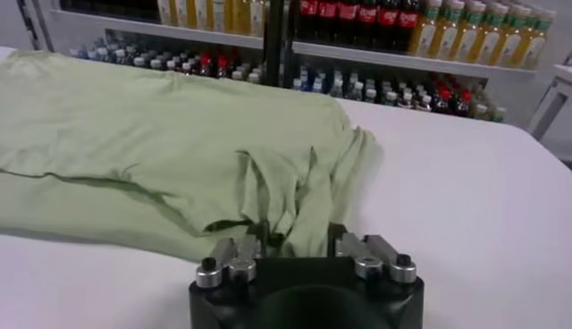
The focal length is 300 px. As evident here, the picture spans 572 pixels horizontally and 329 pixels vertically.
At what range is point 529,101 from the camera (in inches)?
43.52

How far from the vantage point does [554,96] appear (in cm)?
90.5

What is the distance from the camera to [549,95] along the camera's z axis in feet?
3.013

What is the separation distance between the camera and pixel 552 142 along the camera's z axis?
6.221 feet
